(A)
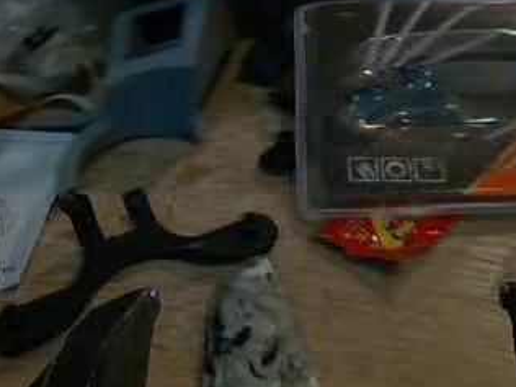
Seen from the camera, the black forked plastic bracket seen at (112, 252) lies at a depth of 214 millimeters.
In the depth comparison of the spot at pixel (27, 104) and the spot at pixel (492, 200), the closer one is the spot at pixel (492, 200).
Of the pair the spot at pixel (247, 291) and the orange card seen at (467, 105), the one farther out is the orange card seen at (467, 105).
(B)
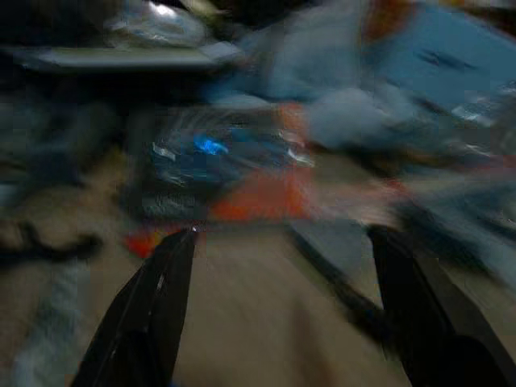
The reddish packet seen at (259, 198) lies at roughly 205 millimeters from the camera.
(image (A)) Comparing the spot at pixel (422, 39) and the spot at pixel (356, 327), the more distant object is the spot at pixel (422, 39).
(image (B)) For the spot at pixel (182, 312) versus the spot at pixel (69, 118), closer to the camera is the spot at pixel (182, 312).
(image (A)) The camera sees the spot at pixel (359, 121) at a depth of 237 millimeters.
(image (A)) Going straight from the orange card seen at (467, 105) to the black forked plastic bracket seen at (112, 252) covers 135 millimeters.
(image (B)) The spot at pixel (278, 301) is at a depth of 164 millimeters.
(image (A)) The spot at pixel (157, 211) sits 232 millimeters from the camera.
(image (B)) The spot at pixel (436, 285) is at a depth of 73 millimeters.
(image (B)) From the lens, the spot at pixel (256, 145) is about 222 millimeters away.
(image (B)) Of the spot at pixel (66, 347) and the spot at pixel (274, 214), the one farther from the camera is the spot at pixel (274, 214).
